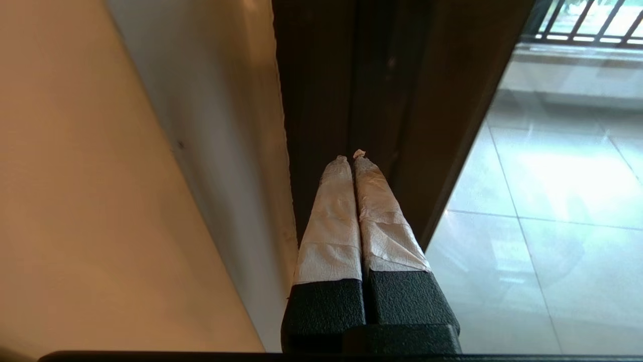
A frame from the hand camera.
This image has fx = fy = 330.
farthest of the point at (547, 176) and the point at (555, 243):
The point at (547, 176)
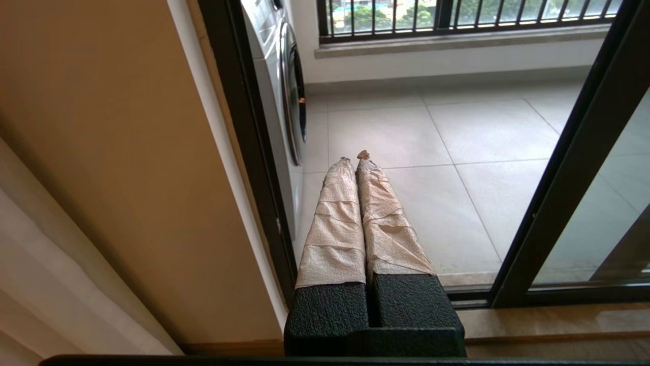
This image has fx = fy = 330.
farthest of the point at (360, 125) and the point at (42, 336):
The point at (360, 125)
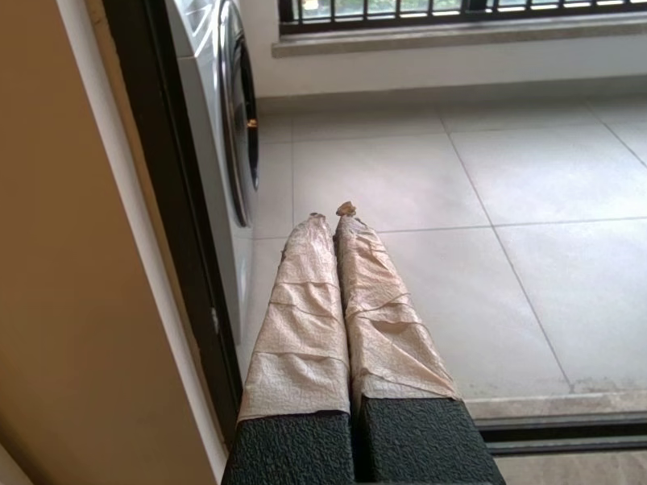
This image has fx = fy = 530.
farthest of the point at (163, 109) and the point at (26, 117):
The point at (163, 109)
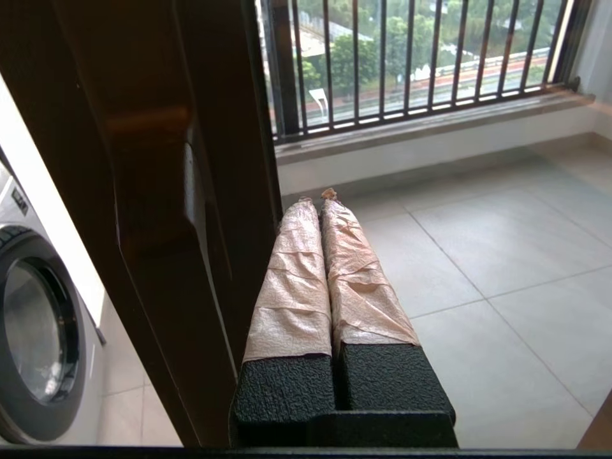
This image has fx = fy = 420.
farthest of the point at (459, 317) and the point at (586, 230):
The point at (586, 230)
